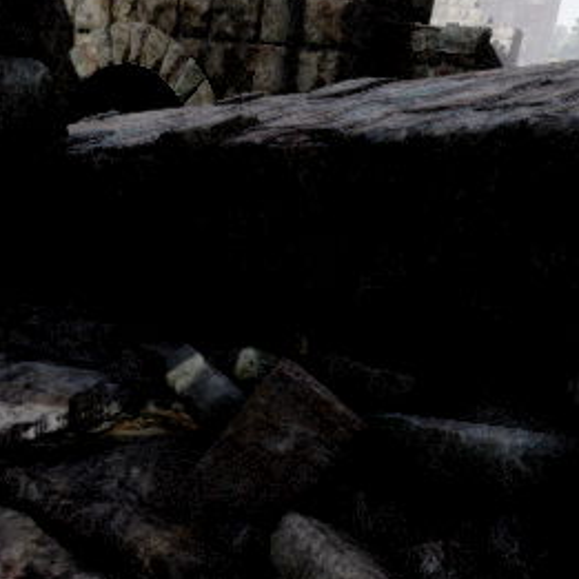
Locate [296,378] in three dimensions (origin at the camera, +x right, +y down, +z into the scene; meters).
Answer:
(0.01, 0.28, 2.13)

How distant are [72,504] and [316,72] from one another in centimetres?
686

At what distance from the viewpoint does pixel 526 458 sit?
1732mm

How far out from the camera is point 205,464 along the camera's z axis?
214cm

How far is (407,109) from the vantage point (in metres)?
2.80

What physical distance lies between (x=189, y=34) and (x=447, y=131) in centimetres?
744

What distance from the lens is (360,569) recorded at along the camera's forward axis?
62.6 inches

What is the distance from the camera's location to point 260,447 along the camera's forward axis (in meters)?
2.10

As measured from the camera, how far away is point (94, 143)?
13.0 feet

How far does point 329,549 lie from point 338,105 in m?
2.24

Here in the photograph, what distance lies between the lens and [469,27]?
8.13 meters

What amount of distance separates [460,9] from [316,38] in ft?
85.8

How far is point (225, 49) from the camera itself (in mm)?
8809

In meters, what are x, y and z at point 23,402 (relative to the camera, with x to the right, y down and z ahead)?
(-1.07, 0.46, 2.71)

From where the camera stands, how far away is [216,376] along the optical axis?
2617 mm

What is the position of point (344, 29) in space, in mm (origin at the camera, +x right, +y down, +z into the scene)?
(514, -2628, 8004)
